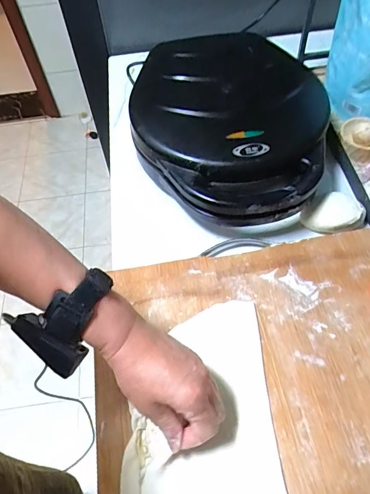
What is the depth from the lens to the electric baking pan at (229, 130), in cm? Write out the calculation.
Edges: (129, 118), (329, 118)
Actual size parallel to the image plane: about 31.8 cm
Apparent size = 329 - 129 = 200 px
Focal length: about 390 px
Depth = focal length * actual size / apparent size = 390 * 31.8 / 200 = 62.0 cm
